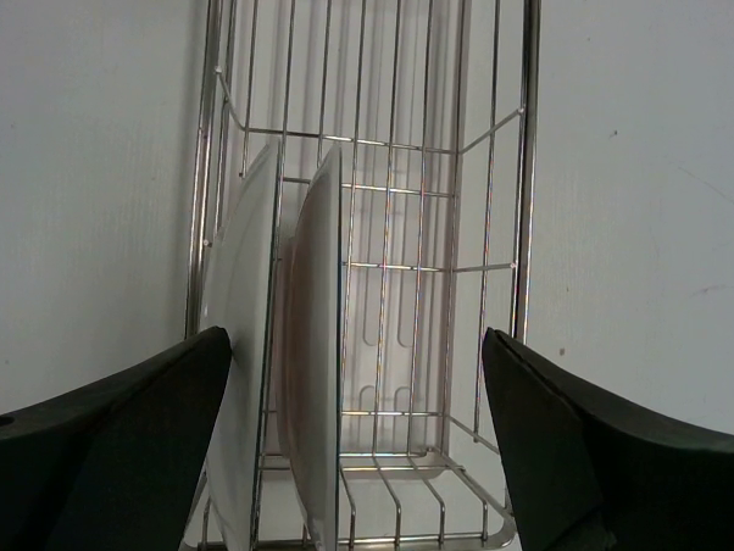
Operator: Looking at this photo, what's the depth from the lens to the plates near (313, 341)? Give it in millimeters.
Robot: 159
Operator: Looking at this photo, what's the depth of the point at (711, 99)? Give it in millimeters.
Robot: 455
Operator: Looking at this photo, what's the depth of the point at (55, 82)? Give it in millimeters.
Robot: 357
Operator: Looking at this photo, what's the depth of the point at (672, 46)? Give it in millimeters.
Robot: 450
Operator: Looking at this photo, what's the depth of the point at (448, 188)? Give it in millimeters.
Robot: 400
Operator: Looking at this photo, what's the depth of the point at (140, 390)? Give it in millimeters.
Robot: 94
